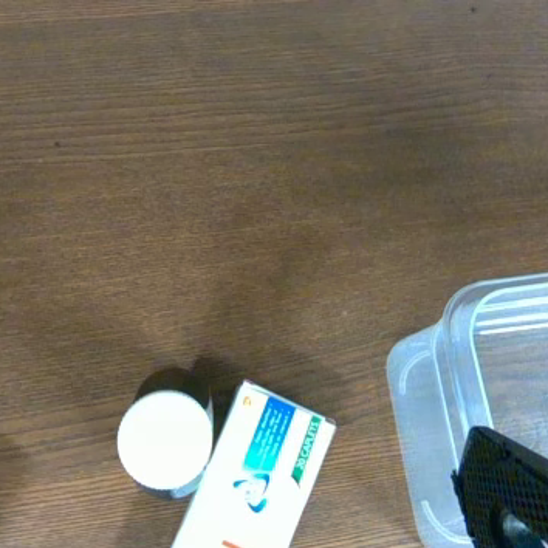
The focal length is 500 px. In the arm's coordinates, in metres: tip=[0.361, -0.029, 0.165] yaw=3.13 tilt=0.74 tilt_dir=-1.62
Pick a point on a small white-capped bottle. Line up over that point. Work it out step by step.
Small white-capped bottle: at (163, 441)
Where the gripper would land: (209, 445)
Error right in the image ≈ -0.015 m
Error up in the image ≈ 0.001 m
Image right, in the arm's axes = (cos(yaw), sin(yaw)) = (cos(3.13), sin(3.13)) = (-1.000, 0.012)
Image up, in the arm's axes = (-sin(yaw), cos(yaw)) = (-0.012, -1.000)
Move = error right × image right + error up × image up = -0.015 × (-1.000, 0.012) + 0.001 × (-0.012, -1.000) = (0.015, -0.001) m
Goal = tip + move = (0.361, -0.029) + (0.015, -0.001) = (0.376, -0.030) m
Length of the move = √(0.015² + (-0.001)²) = 0.015 m
Lined up already (within 0.02 m)? 0.015 < 0.02, so yes
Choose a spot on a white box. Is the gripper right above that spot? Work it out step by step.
White box: at (251, 480)
Where the gripper would land: (209, 445)
Error right in the image ≈ 0.021 m
Error up in the image ≈ -0.018 m
Image right, in the arm's axes = (cos(yaw), sin(yaw)) = (cos(3.13), sin(3.13)) = (-1.000, 0.012)
Image up, in the arm's axes = (-sin(yaw), cos(yaw)) = (-0.012, -1.000)
Move = error right × image right + error up × image up = 0.021 × (-1.000, 0.012) + (-0.018) × (-0.012, -1.000) = (-0.021, 0.018) m
Goal = tip + move = (0.361, -0.029) + (-0.021, 0.018) = (0.340, -0.011) m
Length of the move = √((-0.021)² + 0.018²) = 0.028 m
Lined up (within 0.02 m)? 0.028 ≥ 0.02, so no
